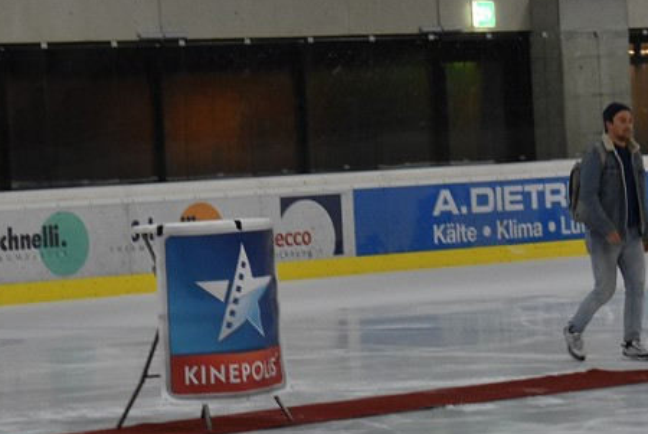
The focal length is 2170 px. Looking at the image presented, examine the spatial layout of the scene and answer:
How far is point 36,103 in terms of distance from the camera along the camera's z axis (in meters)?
25.6

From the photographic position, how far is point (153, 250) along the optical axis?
1237 centimetres

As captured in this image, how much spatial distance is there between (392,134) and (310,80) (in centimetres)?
125

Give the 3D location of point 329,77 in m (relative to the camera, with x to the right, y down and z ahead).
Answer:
(0.06, -1.78, 27.70)

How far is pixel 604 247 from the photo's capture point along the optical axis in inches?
614

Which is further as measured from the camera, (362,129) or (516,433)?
(362,129)

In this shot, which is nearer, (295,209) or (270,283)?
(270,283)

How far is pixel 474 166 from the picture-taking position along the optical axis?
27651mm

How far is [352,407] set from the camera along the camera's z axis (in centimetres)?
1318

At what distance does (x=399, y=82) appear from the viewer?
28065 mm

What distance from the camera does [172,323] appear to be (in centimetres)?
1221

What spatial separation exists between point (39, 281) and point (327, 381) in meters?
9.70

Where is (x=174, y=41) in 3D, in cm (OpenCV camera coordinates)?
(-181, -214, 2636)

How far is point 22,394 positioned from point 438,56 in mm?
14977

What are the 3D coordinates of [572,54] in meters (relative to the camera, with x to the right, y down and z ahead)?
(3.34, -2.19, 29.30)

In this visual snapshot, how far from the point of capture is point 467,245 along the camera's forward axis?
2742cm

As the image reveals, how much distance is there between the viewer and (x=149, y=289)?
81.7 feet

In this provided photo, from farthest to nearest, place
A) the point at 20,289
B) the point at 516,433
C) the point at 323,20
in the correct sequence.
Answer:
the point at 323,20, the point at 20,289, the point at 516,433

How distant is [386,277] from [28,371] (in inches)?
396

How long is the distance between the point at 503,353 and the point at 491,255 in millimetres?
11156

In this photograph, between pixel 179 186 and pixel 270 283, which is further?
pixel 179 186

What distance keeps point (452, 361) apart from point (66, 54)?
1140cm

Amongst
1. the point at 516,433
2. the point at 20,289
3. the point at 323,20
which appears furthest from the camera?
the point at 323,20
